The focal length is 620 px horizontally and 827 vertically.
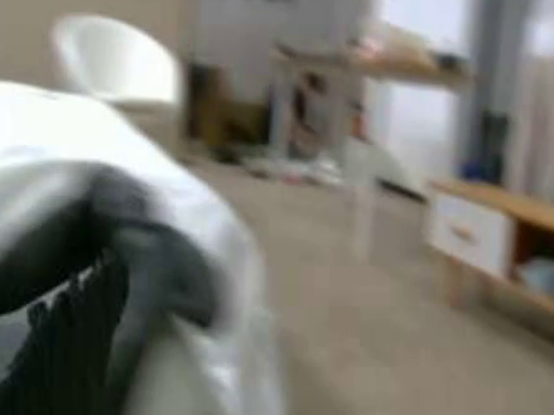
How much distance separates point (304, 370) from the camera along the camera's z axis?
1.845 m

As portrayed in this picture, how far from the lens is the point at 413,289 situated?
263.4 centimetres

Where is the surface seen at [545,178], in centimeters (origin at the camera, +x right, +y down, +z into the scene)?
(124.0, -10.1, 275.3)

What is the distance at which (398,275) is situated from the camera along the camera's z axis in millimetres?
2815

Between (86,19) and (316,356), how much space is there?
88.30 inches

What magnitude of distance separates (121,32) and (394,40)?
4.989 feet

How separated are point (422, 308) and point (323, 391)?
85.3 centimetres

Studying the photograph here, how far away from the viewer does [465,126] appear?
4.200 m

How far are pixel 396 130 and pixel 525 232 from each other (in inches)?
104.08

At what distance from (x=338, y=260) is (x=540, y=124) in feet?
3.468

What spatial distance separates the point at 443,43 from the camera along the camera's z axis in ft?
14.536

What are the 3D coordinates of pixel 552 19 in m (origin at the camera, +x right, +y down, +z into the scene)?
(1.235, -0.632, 2.716)

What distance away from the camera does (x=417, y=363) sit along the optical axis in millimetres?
1944

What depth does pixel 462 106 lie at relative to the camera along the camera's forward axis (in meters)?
4.174

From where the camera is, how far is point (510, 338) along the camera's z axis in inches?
86.15

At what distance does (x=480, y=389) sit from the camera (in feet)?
5.908

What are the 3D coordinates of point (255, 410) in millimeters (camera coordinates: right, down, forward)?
(-25, 186, 741)

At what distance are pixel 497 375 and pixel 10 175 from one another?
1.620 m
